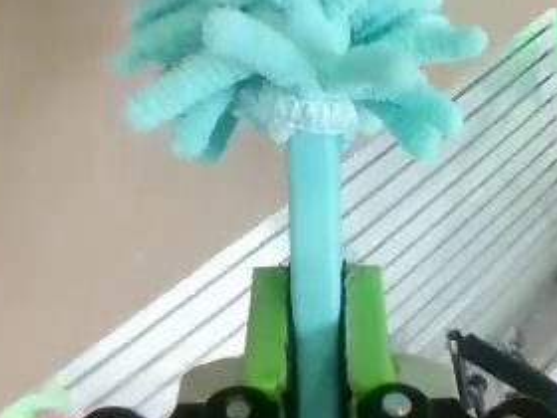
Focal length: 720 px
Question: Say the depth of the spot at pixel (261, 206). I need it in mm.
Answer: About 373 mm from the camera.

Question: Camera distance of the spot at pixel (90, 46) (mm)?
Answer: 287 mm from the camera.

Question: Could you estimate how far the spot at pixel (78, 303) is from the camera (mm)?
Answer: 329 mm.

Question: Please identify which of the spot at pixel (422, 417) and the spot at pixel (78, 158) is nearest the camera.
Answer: Closer: the spot at pixel (422, 417)

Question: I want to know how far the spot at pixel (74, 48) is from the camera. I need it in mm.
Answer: Around 283 mm.

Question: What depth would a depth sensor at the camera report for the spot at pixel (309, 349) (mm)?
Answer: The camera is 140 mm from the spot at pixel (309, 349).

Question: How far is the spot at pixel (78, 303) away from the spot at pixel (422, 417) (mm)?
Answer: Just about 248 mm.

